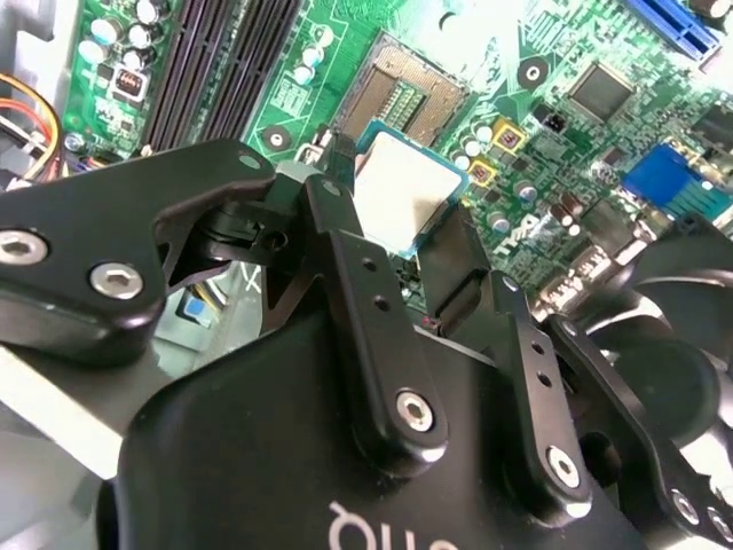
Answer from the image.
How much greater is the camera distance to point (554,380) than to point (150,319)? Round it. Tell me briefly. Depth difference is 3 cm.
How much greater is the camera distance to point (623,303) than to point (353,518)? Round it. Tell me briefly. Depth difference is 12 cm.
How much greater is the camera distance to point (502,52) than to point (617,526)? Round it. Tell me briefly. Depth difference is 9 cm.
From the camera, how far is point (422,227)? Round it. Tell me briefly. About 16 cm from the camera.
